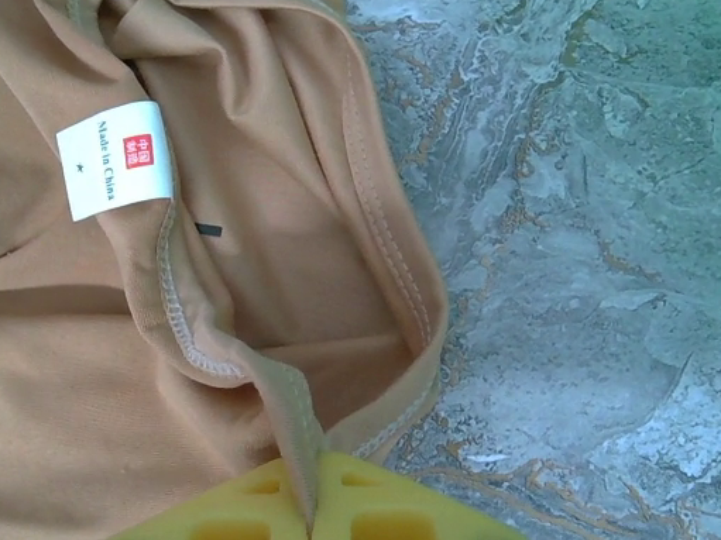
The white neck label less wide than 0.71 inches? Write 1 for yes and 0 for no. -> 0
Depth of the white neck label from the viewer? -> 5.7 inches
